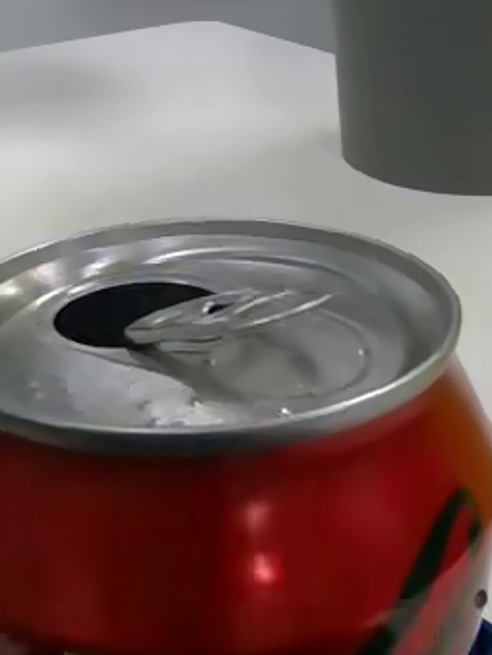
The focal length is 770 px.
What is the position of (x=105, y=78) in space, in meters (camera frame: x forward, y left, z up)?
(0.739, 0.136, 0.239)

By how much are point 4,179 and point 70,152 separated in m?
0.065

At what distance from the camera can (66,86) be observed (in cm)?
71.5

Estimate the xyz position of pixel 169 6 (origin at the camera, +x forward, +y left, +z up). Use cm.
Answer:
(156.7, 15.6, 65.0)

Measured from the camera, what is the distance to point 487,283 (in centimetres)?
36.6

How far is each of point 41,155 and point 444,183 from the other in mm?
276

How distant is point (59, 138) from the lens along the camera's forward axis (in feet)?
1.889

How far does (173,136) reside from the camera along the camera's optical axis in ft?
1.896

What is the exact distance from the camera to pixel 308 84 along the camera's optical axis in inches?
28.06

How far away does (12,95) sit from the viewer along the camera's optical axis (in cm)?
68.5

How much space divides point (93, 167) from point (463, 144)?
240 millimetres

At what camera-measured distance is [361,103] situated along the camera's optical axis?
0.473 m

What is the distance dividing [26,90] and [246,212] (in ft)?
1.161

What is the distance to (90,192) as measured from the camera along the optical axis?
47.4 centimetres

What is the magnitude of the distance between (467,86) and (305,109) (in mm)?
233

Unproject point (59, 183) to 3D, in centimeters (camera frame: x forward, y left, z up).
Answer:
(49.2, 12.1, 9.3)

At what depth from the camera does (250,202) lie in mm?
463
